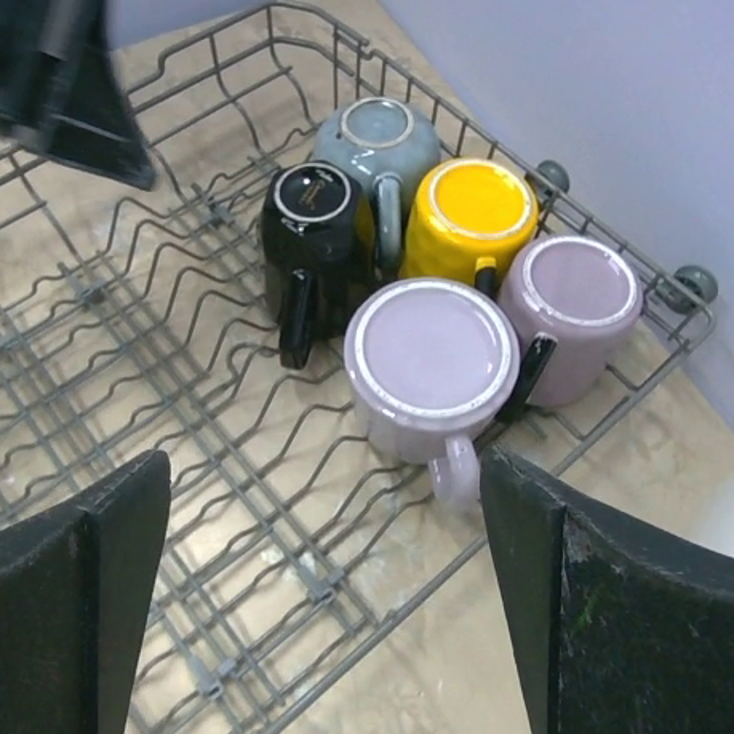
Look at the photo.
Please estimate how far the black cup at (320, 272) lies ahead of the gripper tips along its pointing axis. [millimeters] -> 223
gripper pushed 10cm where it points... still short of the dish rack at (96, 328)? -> yes
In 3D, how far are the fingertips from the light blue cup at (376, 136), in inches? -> 13.8
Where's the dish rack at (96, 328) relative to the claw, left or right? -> left
